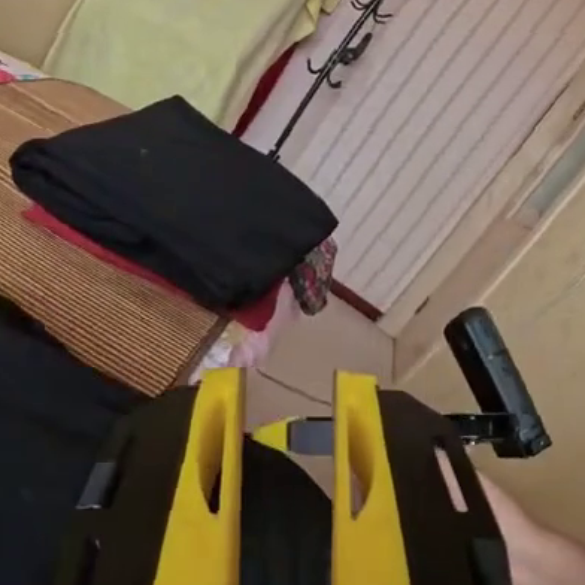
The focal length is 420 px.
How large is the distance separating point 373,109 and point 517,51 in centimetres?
96.9

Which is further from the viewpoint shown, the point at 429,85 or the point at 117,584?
the point at 429,85

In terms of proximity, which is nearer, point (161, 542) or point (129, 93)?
point (161, 542)

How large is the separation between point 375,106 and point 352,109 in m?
0.13

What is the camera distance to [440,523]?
0.07 meters

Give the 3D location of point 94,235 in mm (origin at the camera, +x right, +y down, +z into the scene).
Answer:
(-245, -79, 499)

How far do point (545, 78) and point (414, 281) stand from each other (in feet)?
5.20

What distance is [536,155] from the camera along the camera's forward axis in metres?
2.32

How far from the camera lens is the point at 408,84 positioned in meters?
2.28

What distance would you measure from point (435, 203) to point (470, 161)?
34.4 centimetres

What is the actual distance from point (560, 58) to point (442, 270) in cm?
159.8

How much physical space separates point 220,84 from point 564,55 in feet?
6.74

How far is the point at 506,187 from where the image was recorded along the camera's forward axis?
2.41m

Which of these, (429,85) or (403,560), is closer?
(403,560)

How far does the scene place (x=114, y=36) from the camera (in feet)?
5.99

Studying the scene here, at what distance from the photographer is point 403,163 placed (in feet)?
8.15

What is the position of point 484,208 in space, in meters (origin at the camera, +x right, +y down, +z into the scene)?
(1.181, -0.559, 2.487)

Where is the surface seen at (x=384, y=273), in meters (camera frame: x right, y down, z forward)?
(0.612, -0.135, 2.811)

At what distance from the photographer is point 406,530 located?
0.229ft

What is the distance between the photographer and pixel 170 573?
0.196 ft

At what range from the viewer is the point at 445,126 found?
2.36 m
